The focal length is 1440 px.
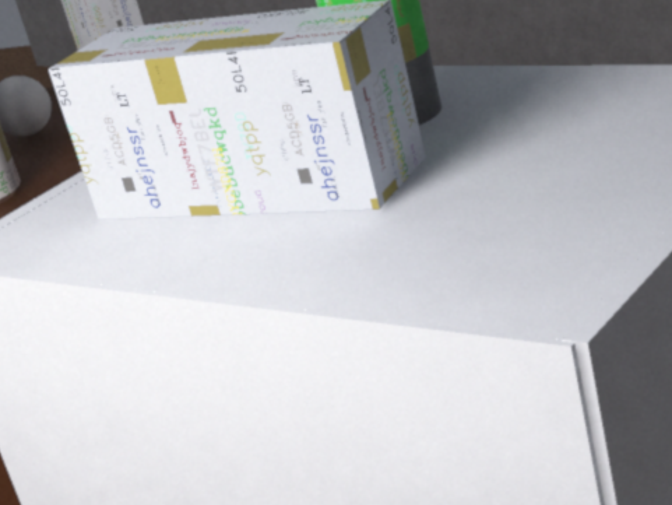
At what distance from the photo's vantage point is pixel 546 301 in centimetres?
62.6

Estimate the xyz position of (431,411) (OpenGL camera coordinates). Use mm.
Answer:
(43, -72, -651)

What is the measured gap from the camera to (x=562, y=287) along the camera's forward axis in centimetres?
63.4

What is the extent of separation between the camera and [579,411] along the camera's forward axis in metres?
0.598

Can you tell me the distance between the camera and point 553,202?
721mm

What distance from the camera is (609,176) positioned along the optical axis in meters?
0.733

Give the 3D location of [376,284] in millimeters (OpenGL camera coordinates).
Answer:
(19, -15, -682)

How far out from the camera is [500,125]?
2.751ft

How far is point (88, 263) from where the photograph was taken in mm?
791

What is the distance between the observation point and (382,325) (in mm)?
644

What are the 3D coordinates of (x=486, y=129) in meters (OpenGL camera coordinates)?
(0.088, 0.071, -0.837)

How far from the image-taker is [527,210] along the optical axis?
2.359ft
